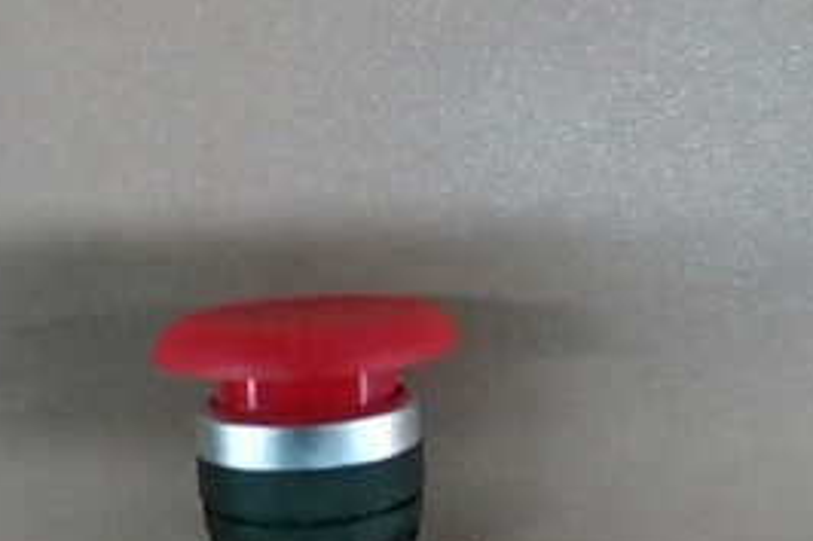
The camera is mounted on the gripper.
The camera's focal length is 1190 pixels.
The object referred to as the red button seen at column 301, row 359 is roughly 3.7 cm long.
